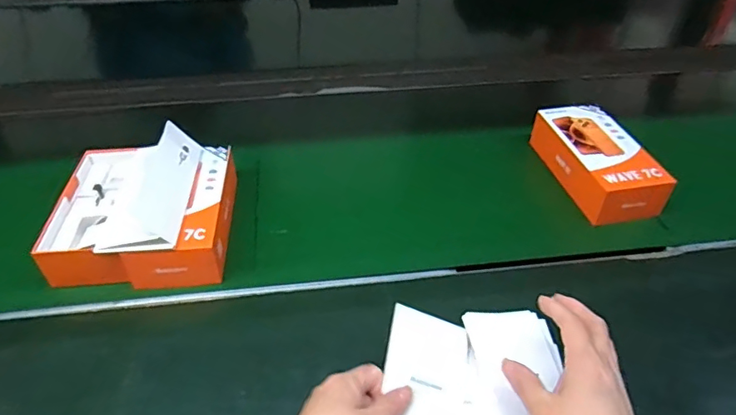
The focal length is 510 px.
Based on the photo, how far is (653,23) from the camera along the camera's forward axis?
6.126ft

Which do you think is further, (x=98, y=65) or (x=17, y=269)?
(x=98, y=65)

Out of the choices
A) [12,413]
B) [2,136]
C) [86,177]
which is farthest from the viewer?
[2,136]

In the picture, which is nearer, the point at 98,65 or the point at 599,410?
the point at 599,410

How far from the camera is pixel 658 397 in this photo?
46.2 cm

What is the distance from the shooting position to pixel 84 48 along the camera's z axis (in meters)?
1.35

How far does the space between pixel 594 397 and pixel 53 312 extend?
20.06 inches

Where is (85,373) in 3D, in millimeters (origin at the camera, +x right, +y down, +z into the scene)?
(-262, 154, 472)

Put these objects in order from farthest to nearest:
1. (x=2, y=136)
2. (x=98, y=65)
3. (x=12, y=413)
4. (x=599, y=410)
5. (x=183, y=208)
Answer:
(x=98, y=65) → (x=2, y=136) → (x=183, y=208) → (x=12, y=413) → (x=599, y=410)

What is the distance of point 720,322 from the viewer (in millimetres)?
512

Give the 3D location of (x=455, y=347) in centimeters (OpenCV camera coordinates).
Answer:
(7.3, 11.6, 42.6)

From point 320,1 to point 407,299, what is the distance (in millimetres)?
944

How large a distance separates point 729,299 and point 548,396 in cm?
31.7

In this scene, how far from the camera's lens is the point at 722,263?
1.823 ft

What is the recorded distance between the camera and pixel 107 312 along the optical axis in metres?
0.53

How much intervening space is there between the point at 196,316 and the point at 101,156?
0.27 metres

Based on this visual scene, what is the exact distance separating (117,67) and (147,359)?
1162mm

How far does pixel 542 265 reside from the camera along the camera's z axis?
1.833 ft

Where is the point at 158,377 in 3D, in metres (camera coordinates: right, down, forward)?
(-0.190, 0.154, 0.464)

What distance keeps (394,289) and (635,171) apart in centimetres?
32.3

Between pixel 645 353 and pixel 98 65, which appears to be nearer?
pixel 645 353

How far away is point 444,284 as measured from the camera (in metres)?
0.55

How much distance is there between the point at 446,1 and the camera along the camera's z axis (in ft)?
5.24
